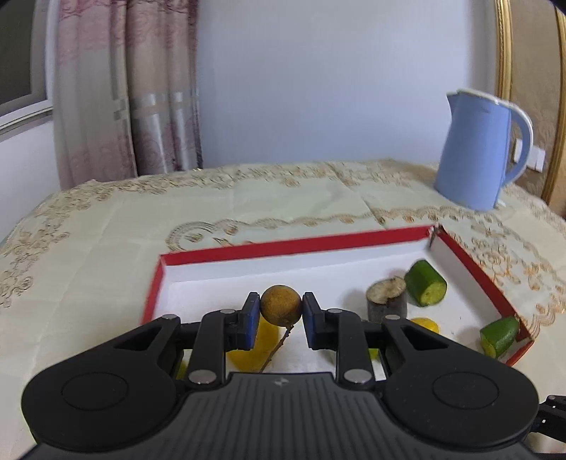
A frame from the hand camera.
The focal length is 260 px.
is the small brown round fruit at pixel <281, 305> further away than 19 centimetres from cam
No
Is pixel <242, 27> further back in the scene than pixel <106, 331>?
Yes
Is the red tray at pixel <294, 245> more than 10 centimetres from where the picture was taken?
Yes
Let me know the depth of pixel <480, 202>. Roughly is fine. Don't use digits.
Forty-two centimetres
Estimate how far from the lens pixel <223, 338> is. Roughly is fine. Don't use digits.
Eight centimetres
